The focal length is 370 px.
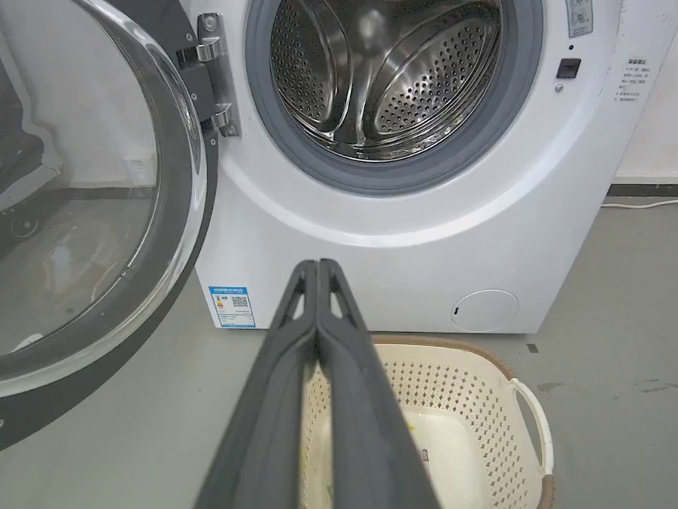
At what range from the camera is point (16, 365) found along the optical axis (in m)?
0.247

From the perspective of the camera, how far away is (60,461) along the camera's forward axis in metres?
0.543

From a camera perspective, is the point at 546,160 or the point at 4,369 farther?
the point at 546,160

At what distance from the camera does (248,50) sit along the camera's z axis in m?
0.412

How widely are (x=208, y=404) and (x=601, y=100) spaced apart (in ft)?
2.311

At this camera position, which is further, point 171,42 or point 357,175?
point 357,175

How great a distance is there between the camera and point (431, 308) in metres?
0.643

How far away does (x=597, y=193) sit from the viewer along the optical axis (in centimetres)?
49.0

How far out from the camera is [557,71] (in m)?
0.416

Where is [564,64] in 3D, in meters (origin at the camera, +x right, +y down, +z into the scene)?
(0.255, -0.215, 0.410)

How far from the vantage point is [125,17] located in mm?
232

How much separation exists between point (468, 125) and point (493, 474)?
0.463 m

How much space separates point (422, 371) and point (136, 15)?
547mm

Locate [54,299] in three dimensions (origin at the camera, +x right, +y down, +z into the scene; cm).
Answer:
(-25.4, 4.0, 31.2)

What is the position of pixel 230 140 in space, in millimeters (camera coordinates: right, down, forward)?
(-146, -152, 479)

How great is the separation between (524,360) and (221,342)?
56.9cm

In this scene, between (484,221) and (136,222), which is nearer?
(136,222)

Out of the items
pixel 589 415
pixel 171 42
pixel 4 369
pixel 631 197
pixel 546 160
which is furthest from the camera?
pixel 631 197

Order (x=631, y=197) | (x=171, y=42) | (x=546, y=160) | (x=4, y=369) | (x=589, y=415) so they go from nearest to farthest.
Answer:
(x=4, y=369) → (x=171, y=42) → (x=546, y=160) → (x=589, y=415) → (x=631, y=197)

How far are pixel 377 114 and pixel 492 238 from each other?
41.5cm

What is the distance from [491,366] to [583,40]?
0.406 meters

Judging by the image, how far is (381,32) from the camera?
2.295ft

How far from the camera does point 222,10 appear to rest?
38.7cm
